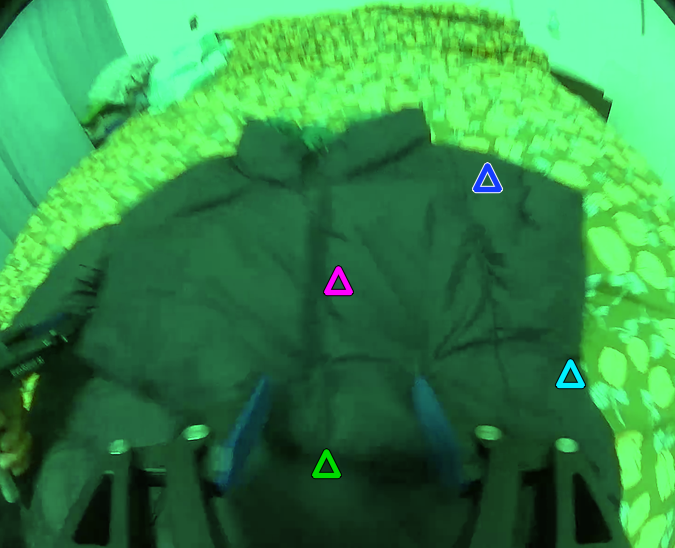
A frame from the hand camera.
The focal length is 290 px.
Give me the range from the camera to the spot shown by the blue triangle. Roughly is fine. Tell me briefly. The camera is 8 inches from the spot shown by the blue triangle.
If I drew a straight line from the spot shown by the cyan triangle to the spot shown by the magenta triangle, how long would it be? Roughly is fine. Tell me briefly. Straight line: 6 inches.
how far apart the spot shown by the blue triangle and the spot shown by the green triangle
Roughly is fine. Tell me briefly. Roughly 9 inches in a straight line.
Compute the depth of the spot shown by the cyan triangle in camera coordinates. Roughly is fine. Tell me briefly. It's roughly 4 inches from the lens.
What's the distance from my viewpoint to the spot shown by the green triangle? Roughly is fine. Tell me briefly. Depth: 4 inches.
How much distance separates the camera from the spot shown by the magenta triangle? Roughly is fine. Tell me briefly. It's roughly 7 inches from the lens.
